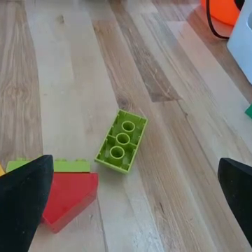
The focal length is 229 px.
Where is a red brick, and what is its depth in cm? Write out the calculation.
Position in the image: (67, 199)
Opposite edges: (63, 227), (78, 172)
Span in the image = sqrt((78 - 63)**2 + (227 - 172)**2) = 57 px
Real span ~ 4.4 cm
Depth = focal length * real span / span in the image = 229 * 4.4 / 57 = 17.7 cm
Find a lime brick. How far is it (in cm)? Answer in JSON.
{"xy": [122, 141], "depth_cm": 21.9}
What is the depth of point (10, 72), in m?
0.280
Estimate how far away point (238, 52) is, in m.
0.340
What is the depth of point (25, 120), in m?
0.240
